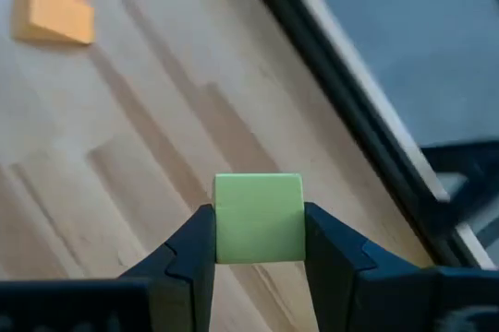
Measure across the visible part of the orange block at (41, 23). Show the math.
Actual size ≈ 6.1 cm
Edges: (11, 23), (93, 23)
Size in pixels = 93 − 11 = 82 px
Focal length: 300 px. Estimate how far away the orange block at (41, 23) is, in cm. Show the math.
Distance from the camera = focal length × actual size / size in pixels = 300 × 6.1 / 82 = 22.3 cm
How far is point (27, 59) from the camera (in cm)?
22.3
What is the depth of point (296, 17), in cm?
22.9
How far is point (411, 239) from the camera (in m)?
0.25
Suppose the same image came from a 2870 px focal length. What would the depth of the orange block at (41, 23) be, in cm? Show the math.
Distance from the camera = focal length × actual size / size in pixels = 2870 × 6.1 / 82 = 213.5 cm
